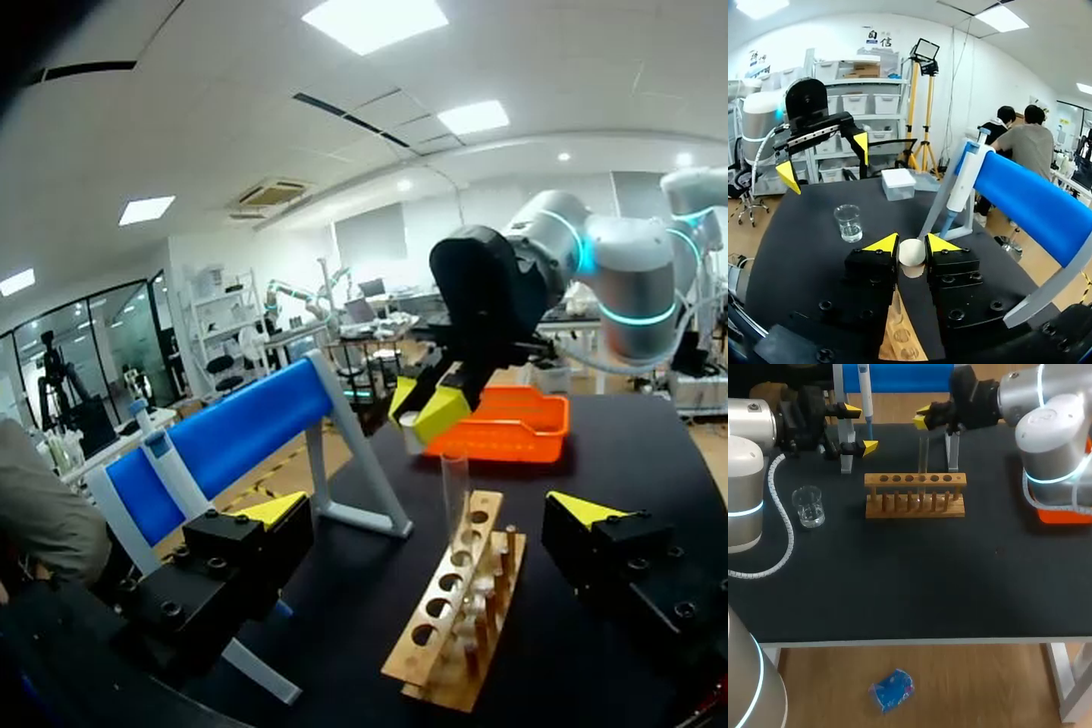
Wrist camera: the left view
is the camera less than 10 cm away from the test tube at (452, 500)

nope

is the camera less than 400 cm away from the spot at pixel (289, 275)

nope

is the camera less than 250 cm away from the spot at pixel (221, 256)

nope

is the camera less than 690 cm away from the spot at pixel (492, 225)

yep

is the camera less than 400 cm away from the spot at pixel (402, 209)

nope

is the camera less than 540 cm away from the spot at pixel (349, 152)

yep

